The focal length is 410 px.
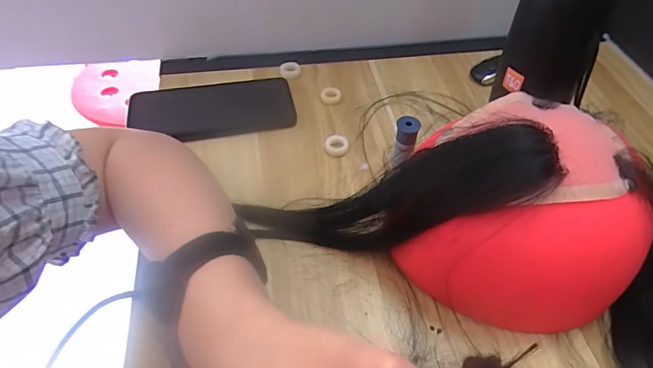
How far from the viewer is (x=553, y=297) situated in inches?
10.19

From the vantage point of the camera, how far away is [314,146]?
418 mm

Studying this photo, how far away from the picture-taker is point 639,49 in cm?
53.9

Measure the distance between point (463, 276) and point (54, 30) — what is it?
0.48 metres

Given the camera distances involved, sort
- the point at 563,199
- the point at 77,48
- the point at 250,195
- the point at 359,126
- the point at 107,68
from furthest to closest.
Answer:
the point at 107,68 > the point at 77,48 > the point at 359,126 > the point at 250,195 > the point at 563,199

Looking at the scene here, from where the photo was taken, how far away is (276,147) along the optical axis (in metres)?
0.42

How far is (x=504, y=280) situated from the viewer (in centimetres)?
25.6

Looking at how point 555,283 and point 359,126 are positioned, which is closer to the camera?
point 555,283

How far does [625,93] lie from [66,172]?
55.9 centimetres

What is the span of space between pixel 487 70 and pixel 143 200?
394mm

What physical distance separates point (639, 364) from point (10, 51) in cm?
67.6

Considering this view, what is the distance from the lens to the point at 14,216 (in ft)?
0.77

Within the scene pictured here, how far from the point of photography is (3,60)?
51.5cm

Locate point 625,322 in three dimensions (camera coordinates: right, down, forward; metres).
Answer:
(0.231, 0.107, 0.291)

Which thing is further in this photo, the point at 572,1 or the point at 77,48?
the point at 77,48

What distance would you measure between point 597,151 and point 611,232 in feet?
0.17

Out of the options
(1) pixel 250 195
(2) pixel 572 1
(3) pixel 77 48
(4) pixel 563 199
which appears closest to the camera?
(4) pixel 563 199

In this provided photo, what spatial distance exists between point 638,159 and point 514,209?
0.300 ft

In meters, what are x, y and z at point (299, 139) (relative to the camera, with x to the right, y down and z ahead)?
(-0.026, -0.046, 0.429)

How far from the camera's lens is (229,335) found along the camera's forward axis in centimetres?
19.2

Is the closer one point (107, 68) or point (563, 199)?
point (563, 199)

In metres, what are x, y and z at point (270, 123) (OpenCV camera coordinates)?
(-0.058, -0.064, 0.446)

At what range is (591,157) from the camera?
0.782 feet
